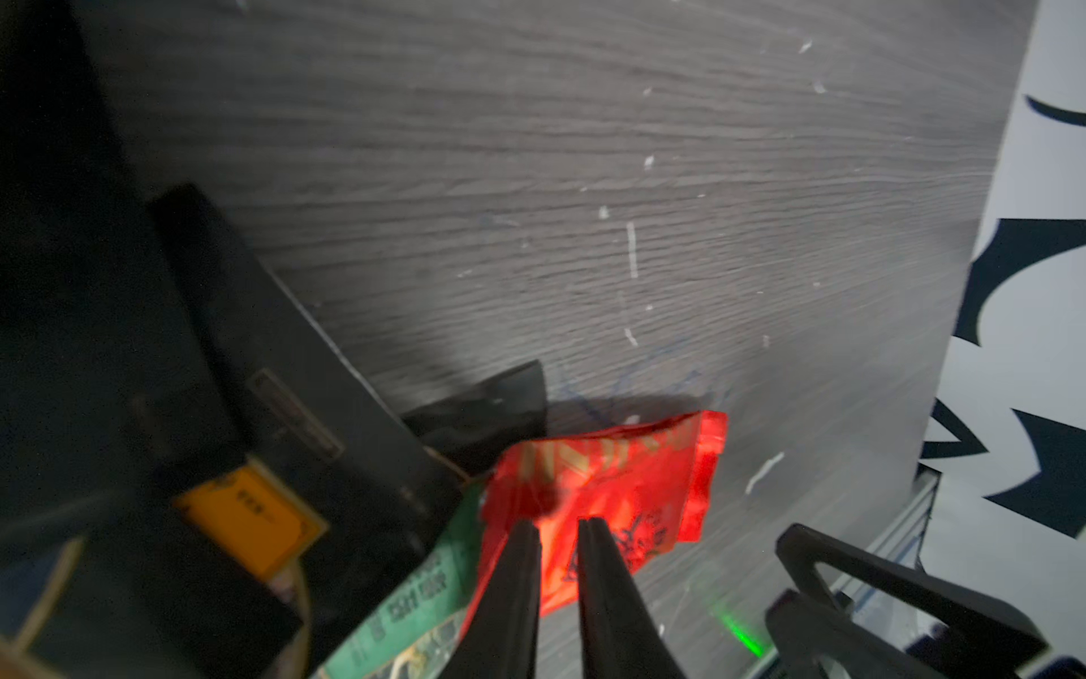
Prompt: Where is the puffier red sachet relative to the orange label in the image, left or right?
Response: right

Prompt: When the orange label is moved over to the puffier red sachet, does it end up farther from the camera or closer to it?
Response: farther

